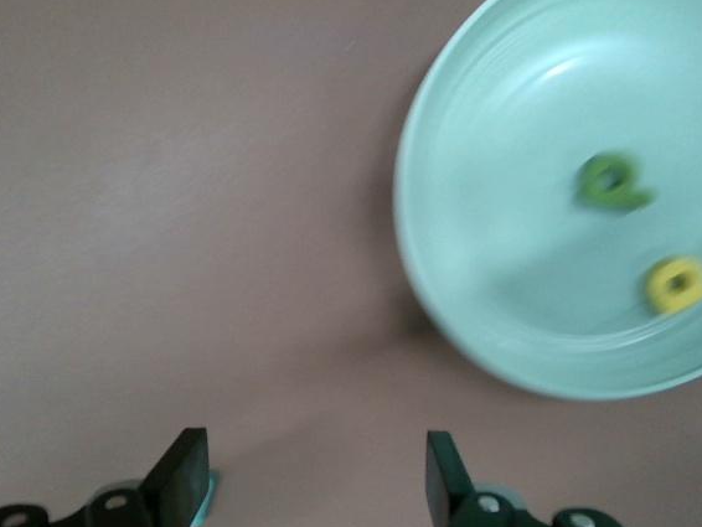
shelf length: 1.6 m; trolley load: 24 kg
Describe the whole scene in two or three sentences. A pale mint-green round dish sits on a plain brownish surface at the upper right, with a small green curved piece and a small yellow ring-like piece in it. Two dark gripper fingers reach in from the bottom edge, and the rest of the surface is bare.
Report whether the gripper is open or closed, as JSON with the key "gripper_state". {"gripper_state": "open"}
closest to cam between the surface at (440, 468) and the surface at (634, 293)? surface at (440, 468)
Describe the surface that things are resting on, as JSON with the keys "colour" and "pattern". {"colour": "greyish brown", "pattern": "plain"}
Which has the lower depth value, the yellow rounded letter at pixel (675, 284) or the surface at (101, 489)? yellow rounded letter at pixel (675, 284)
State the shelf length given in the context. 1.6 m
